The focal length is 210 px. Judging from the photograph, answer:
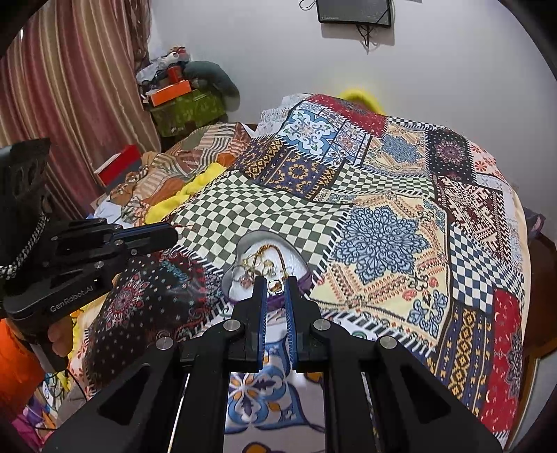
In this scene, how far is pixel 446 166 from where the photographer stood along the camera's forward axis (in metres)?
0.411

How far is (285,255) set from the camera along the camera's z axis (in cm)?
25.7

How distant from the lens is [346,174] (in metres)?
0.431

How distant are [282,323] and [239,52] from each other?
65.10 inches

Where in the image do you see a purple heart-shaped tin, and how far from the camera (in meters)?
(306,278), 0.226 meters

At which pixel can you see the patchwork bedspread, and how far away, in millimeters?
(383, 226), 277 millimeters

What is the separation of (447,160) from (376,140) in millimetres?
220

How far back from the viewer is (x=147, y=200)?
66.2 centimetres

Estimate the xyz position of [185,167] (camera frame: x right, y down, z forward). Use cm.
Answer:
(-38.2, -28.3, 87.7)

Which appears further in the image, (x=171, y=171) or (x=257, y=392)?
(x=171, y=171)

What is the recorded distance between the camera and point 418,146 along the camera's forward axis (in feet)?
1.595

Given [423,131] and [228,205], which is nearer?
[228,205]

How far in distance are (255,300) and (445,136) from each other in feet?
2.364

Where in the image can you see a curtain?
[70, 86]

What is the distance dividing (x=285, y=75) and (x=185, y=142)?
2.590ft

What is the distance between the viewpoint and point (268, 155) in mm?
428

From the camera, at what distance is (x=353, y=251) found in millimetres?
257

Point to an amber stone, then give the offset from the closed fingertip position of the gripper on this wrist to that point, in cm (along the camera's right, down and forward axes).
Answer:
[275,286], offset (0.3, 2.3, 9.5)

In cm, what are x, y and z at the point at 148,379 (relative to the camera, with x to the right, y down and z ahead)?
(-3.8, 4.7, 4.7)

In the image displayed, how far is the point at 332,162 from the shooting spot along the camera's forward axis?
44.2 centimetres

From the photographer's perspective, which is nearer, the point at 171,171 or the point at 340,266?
the point at 340,266
